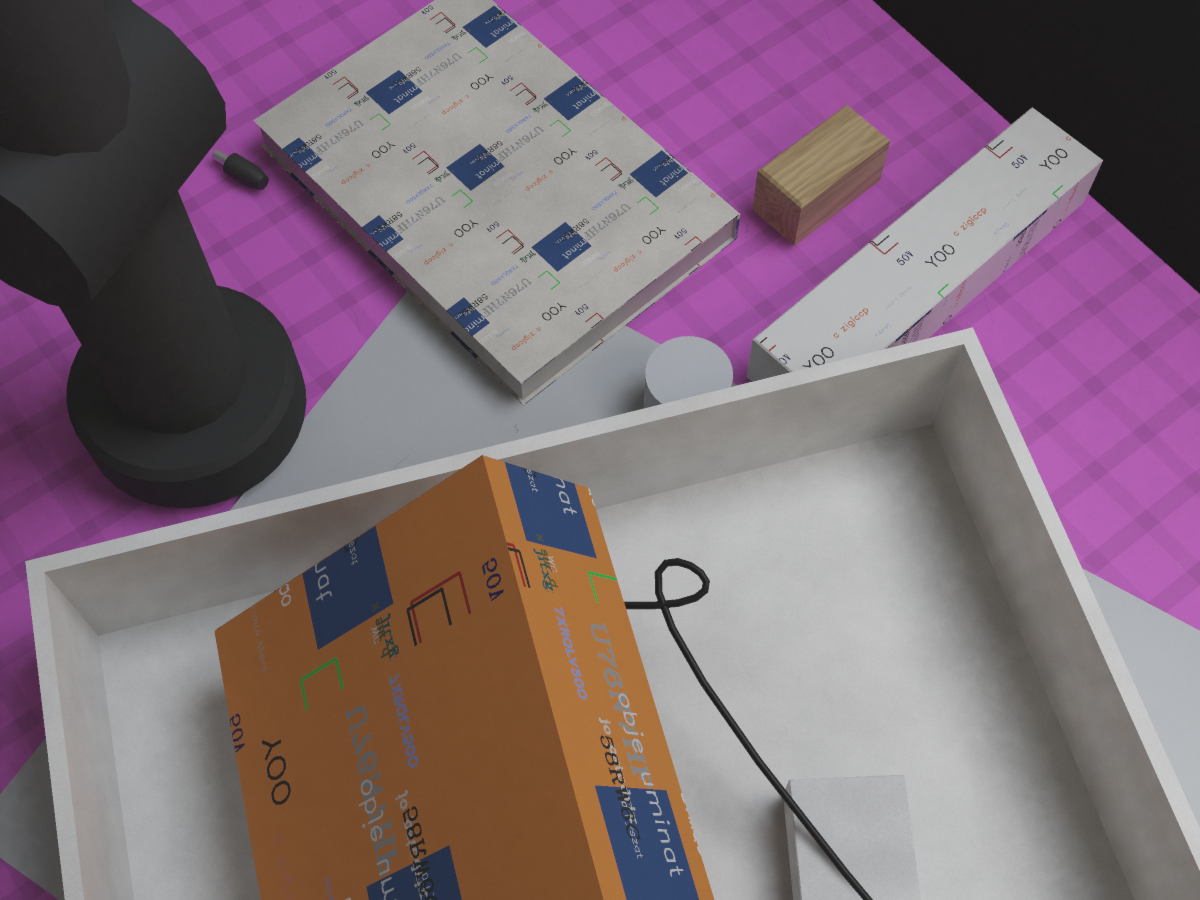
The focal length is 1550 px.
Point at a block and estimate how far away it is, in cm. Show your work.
Location: (820, 174)
Opposite edges: (763, 217), (877, 130)
Size in pixels = √((877 − 763)² + (217 − 130)²) = 143 px
Real size ≈ 6.9 cm
Depth = focal length × real size / size in pixels = 1550 × 6.9 / 143 = 74.8 cm
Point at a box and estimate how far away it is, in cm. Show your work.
Location: (936, 252)
Opposite edges: (889, 226), (959, 310)
Size in pixels = √((959 − 889)² + (310 − 226)²) = 109 px
Real size ≈ 5.2 cm
Depth = focal length × real size / size in pixels = 1550 × 5.2 / 109 = 73.9 cm
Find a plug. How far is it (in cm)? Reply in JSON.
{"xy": [242, 170], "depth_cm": 77.7}
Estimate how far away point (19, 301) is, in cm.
75.6
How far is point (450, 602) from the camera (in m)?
0.547
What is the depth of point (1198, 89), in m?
0.866
